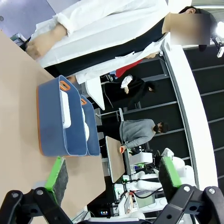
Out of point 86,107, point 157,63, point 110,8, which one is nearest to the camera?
point 110,8

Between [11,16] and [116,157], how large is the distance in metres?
2.335

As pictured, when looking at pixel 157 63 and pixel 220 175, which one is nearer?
pixel 220 175

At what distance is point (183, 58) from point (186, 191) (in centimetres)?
453.2

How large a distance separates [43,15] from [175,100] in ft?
11.113

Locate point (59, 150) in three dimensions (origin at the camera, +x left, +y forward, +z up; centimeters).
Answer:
(15.5, 47.6, -11.4)

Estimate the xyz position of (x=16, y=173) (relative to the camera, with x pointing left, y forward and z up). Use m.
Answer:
(0.236, 0.355, -0.152)

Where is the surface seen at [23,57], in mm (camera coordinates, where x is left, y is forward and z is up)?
(296, 499, 185)

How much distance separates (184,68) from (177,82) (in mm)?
451

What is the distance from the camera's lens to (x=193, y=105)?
3.674 meters

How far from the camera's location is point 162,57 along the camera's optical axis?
13.680 feet

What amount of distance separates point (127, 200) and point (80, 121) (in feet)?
6.277

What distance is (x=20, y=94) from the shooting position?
0.451 meters

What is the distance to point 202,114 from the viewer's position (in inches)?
141.22

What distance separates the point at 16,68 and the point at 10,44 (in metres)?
0.077

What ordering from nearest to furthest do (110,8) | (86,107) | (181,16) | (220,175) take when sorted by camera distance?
1. (110,8)
2. (181,16)
3. (86,107)
4. (220,175)

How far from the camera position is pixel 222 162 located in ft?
10.826

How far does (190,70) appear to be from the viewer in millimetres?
3885

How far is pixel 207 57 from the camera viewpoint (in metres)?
3.928

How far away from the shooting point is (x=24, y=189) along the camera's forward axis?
1.195ft

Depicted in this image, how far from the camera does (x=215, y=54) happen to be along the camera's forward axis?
390.1 cm

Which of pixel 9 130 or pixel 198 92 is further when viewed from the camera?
pixel 198 92

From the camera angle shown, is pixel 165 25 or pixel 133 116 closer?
pixel 165 25
